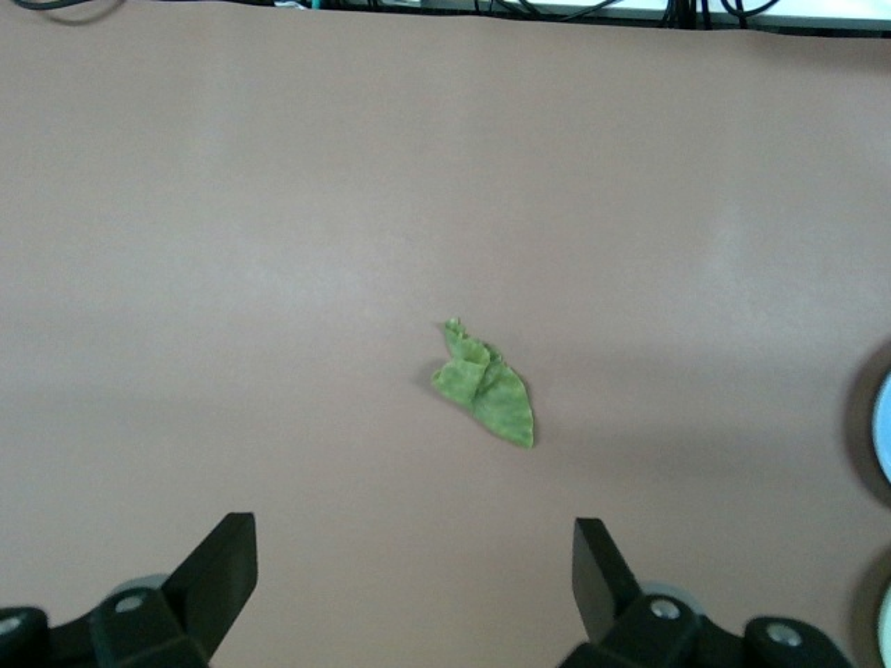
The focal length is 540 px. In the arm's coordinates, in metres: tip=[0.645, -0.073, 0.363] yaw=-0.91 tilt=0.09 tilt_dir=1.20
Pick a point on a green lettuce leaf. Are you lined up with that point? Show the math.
Green lettuce leaf: pixel (478, 382)
Spot straight below the gripper: (458, 400)
Error right in the picture ≈ 0.020 m
Error up in the picture ≈ 0.019 m
Picture right, in the arm's axes = (cos(yaw), sin(yaw)) = (cos(-0.91), sin(-0.91)) = (0.614, -0.790)
Picture up, in the arm's axes = (-sin(yaw), cos(yaw)) = (0.790, 0.614)
Move = error right * picture right + error up * picture up = 0.020 * (0.614, -0.790) + 0.019 * (0.790, 0.614) = (0.027, -0.004) m
Target = tip + move = (0.645, -0.073) + (0.027, -0.004) = (0.672, -0.077) m
Length of the move = sqrt(0.027^2 + (-0.004)^2) = 0.027 m
Lined up (within 0.02 m)? 0.027 >= 0.02, so no
